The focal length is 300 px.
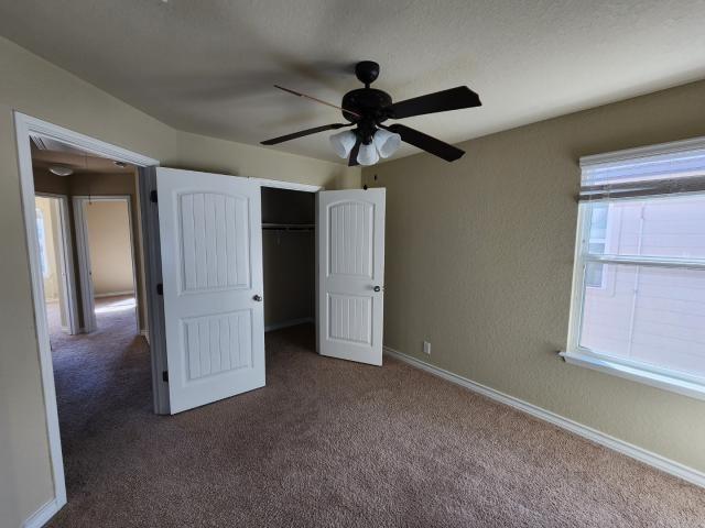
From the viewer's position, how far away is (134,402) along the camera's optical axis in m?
2.60

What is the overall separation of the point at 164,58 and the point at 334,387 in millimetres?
2714

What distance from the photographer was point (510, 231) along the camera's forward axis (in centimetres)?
252

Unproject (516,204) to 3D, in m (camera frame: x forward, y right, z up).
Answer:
(2.47, 1.35, 0.49)

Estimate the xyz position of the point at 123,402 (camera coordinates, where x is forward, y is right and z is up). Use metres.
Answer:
(2.60, -1.98, -1.20)

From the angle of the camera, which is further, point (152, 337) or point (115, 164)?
point (115, 164)

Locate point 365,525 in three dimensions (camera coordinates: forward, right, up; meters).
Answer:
(1.53, 0.06, -1.33)

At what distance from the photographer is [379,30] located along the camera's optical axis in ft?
4.19

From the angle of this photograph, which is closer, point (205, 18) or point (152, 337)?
point (205, 18)

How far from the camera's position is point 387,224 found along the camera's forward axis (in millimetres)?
3539

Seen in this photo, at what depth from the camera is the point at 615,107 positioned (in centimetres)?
197

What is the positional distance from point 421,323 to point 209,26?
9.58 ft

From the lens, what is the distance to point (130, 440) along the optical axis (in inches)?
83.5

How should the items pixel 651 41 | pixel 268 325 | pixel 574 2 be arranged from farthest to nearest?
pixel 268 325 → pixel 651 41 → pixel 574 2

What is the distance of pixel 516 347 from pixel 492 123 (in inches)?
72.3

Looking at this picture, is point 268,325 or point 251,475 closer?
point 251,475

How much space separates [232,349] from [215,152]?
1.83m

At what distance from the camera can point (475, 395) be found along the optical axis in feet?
9.09

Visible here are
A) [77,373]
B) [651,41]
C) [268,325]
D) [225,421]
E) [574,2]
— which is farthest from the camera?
[268,325]

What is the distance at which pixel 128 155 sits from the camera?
2090 millimetres

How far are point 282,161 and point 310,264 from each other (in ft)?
6.81

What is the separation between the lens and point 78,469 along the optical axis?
185cm

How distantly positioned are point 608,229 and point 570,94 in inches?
37.0
